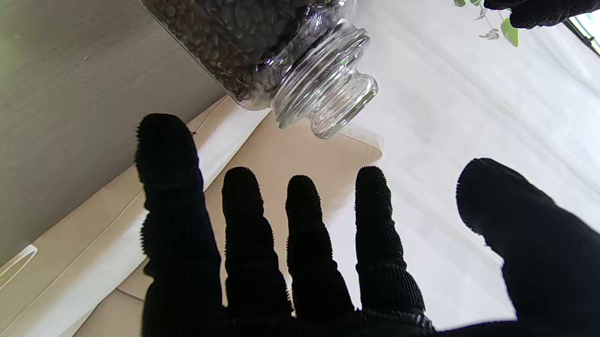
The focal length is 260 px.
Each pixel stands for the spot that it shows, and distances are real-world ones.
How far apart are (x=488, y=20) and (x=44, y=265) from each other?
3.533 ft

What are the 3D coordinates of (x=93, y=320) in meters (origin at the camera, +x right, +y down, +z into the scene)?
(-0.319, 0.232, 0.377)

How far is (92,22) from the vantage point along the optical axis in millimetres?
181

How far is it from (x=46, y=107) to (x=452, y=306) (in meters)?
0.605

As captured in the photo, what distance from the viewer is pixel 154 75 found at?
28.0 centimetres

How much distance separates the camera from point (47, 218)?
340 millimetres

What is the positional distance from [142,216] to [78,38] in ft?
0.931

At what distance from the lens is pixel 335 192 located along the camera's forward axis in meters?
0.468

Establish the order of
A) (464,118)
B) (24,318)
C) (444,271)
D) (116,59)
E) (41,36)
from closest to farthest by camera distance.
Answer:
(41,36), (116,59), (24,318), (444,271), (464,118)

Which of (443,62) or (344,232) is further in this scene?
(443,62)

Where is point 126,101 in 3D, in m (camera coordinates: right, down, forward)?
(-0.197, -0.071, 0.278)

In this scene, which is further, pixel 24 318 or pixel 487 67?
pixel 487 67

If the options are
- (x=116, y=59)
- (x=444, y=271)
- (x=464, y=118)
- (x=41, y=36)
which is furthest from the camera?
(x=464, y=118)

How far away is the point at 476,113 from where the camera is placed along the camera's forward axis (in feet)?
1.895

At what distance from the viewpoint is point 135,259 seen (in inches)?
15.30

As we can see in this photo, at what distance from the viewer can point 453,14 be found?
2.168 feet

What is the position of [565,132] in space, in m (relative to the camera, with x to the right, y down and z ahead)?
(0.644, -0.084, 0.626)

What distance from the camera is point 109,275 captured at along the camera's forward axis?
37.1 centimetres

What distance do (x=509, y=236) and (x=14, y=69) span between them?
10.81 inches

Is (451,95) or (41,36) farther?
(451,95)

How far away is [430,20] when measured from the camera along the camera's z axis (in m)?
0.632

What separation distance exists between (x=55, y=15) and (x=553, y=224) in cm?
26.0

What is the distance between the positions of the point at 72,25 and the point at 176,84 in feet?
0.518
